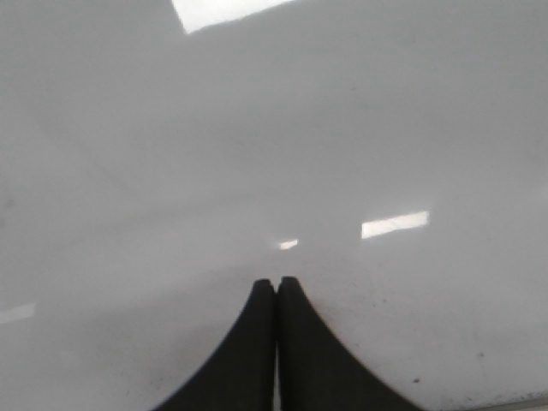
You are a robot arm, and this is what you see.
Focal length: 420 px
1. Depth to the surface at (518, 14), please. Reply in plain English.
Its depth is about 150 millimetres.
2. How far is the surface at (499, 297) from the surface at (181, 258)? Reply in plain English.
~116 millimetres
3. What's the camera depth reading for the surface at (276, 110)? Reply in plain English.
Roughly 159 millimetres.
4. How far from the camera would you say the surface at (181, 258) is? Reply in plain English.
I'd say 162 millimetres.
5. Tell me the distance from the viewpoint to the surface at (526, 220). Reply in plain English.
149 millimetres from the camera.
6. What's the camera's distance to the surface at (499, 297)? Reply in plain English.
Somewhere near 148 millimetres.
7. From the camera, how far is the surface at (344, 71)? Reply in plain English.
The surface at (344, 71) sits about 157 millimetres away.
